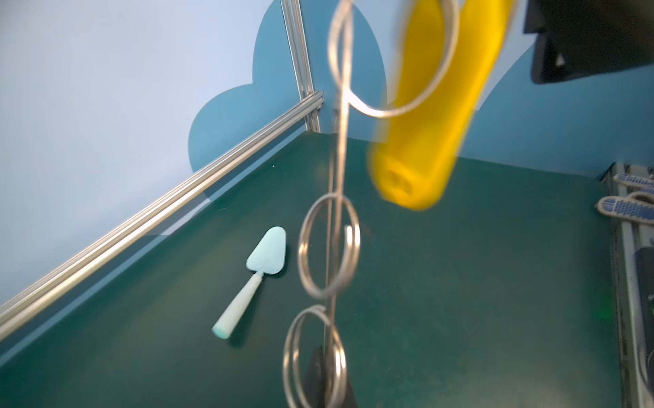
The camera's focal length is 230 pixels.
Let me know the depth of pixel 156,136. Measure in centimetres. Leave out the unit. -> 45.5
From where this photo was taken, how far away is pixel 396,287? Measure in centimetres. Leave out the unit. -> 34.7
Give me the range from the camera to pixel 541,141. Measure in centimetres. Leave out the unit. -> 46.2
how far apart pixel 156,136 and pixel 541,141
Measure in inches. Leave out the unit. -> 30.4
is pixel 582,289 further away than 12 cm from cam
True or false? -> True.
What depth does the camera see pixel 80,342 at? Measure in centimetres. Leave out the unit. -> 37.6
